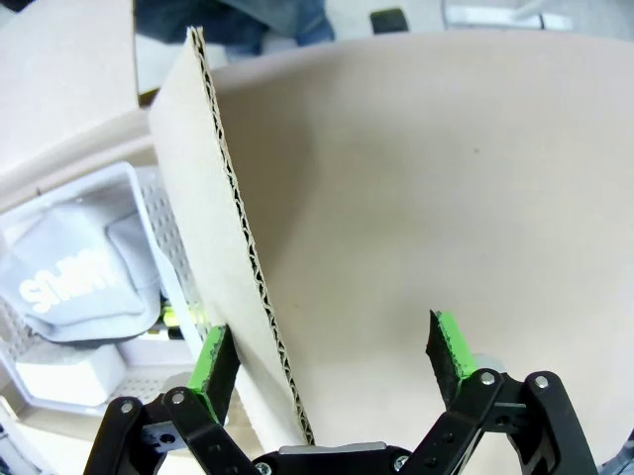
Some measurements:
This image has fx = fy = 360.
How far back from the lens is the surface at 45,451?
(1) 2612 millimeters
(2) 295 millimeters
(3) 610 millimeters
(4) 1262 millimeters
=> (2)
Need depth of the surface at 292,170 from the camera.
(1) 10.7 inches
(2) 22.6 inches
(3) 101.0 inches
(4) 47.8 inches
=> (1)
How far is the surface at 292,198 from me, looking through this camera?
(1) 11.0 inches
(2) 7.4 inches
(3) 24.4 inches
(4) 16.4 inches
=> (1)
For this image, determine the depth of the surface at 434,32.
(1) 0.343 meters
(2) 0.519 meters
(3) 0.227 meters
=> (3)
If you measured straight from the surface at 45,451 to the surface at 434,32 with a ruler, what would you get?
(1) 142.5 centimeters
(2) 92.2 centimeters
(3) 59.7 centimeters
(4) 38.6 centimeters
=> (3)
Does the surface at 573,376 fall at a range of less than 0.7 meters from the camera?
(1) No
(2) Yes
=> (2)
